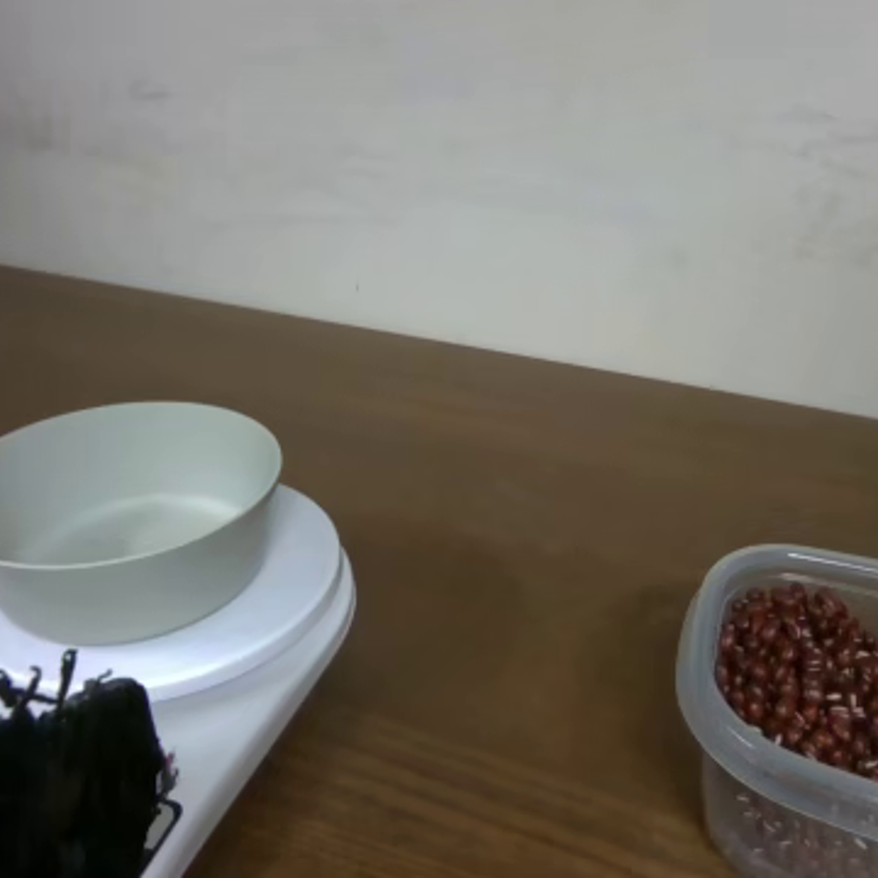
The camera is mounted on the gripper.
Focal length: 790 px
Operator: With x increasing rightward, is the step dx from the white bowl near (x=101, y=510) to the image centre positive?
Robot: yes
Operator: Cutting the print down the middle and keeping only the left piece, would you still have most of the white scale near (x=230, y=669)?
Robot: yes
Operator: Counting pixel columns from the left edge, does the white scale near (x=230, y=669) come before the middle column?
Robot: yes
